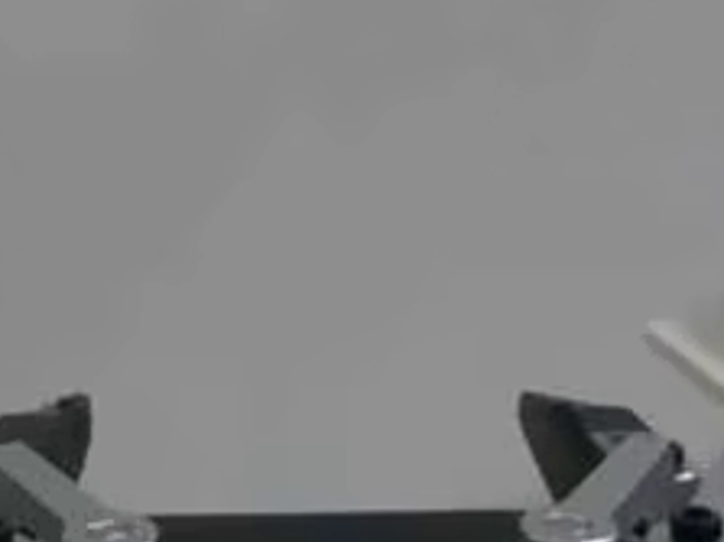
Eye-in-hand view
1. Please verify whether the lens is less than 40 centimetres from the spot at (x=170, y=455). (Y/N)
N.
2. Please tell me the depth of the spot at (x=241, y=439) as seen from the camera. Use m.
Around 0.649 metres.
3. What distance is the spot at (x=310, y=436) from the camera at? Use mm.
It's about 652 millimetres away.
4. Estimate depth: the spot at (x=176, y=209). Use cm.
I'd estimate 61.3 centimetres.
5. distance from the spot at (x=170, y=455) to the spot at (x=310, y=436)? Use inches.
Roughly 3.3 inches.
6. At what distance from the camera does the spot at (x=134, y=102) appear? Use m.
About 0.597 metres.
